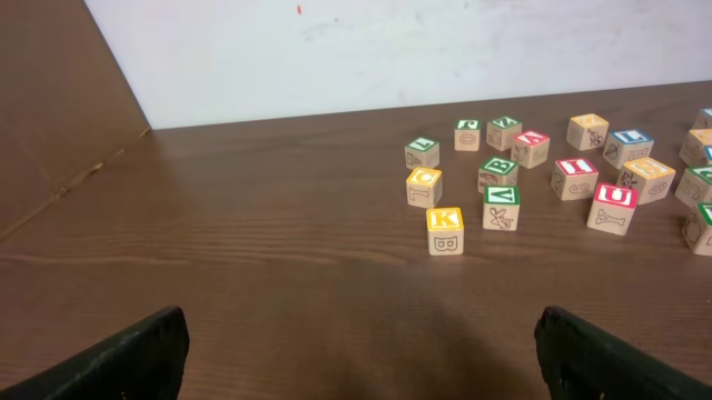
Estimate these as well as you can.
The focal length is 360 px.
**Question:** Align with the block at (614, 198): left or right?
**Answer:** In the photo, the block at (614, 198) is found to the right of the gripper.

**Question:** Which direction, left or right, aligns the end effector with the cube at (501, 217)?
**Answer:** From the hand's current position, the cube at (501, 217) is to the right.

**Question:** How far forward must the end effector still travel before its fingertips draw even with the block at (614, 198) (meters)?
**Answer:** The approach depth from the fingertips to the block at (614, 198) is about 0.205 meters.

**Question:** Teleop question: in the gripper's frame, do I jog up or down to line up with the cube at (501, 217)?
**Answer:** In the gripper's own frame, the vertical direction toward the cube at (501, 217) is down.

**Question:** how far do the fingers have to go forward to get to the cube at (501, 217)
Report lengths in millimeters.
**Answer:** The forward distance from the fingertips along the tool axis to the cube at (501, 217) is 218 millimeters.

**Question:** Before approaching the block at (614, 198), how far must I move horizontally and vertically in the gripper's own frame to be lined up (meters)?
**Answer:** To center the block at (614, 198) on the tool axis, the gripper moves 0.218 meters right and 0.061 meters down.

